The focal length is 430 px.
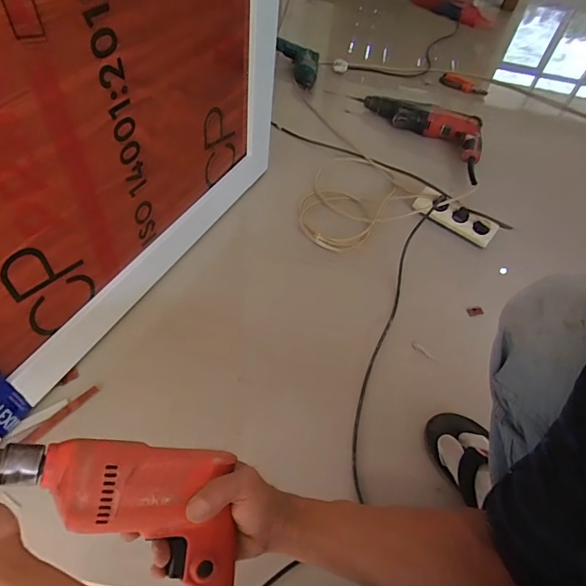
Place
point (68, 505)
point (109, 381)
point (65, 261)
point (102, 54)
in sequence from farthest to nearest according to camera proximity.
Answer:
point (109, 381) → point (65, 261) → point (102, 54) → point (68, 505)

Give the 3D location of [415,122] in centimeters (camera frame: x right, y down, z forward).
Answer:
(35.4, -49.3, 123.7)

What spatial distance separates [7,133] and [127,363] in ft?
1.29

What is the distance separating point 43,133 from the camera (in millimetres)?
475

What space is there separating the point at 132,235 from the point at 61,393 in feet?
0.90

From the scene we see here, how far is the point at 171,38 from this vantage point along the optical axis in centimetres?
64.1

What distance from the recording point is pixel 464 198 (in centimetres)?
97.0

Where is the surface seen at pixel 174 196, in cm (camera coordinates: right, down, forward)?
(-21.6, -17.5, 78.0)

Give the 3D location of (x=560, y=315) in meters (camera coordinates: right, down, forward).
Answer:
(0.223, 0.019, 0.357)

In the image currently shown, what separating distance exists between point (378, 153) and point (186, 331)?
80.9cm

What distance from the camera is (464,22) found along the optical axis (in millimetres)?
1921

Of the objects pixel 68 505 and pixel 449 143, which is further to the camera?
pixel 449 143

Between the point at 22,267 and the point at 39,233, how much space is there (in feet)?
0.16

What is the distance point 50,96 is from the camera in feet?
1.51

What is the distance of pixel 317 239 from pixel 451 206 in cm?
31.9

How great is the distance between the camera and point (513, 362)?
1.252 ft

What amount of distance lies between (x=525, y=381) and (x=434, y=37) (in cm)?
183.3

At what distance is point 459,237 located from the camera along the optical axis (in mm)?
965

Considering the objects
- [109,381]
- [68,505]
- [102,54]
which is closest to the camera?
[68,505]

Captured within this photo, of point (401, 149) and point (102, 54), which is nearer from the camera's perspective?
point (102, 54)

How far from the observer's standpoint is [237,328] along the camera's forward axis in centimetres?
82.5

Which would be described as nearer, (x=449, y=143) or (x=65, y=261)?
(x=65, y=261)

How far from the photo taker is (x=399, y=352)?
0.79 meters
